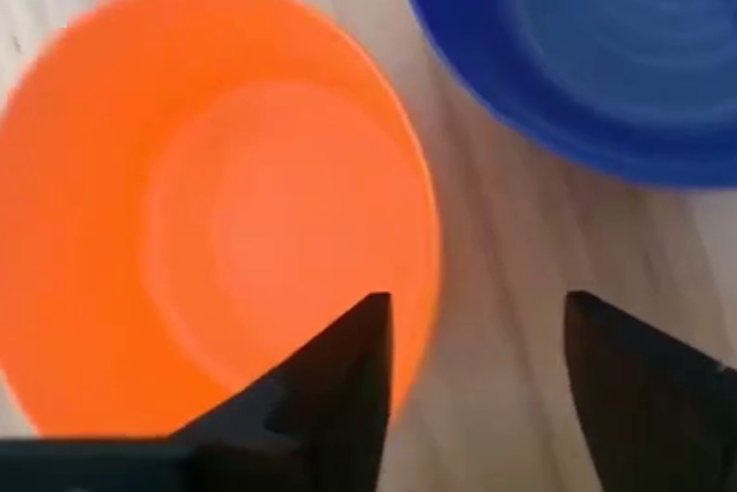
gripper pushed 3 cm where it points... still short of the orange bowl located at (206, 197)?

Yes.

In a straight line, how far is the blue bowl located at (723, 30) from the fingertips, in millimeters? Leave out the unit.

92

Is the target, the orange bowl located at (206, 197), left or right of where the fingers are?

left

